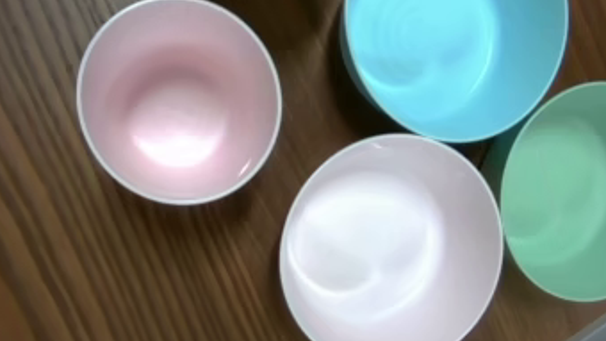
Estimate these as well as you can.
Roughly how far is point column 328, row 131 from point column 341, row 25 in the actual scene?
2.2 inches
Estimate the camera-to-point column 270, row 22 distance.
12.3 inches
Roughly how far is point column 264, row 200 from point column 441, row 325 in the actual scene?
4.6 inches
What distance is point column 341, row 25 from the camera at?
11.6 inches
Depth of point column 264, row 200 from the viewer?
12.4 inches
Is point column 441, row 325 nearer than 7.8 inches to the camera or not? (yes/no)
no
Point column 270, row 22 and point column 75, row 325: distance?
7.4 inches
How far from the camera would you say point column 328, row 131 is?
12.7 inches
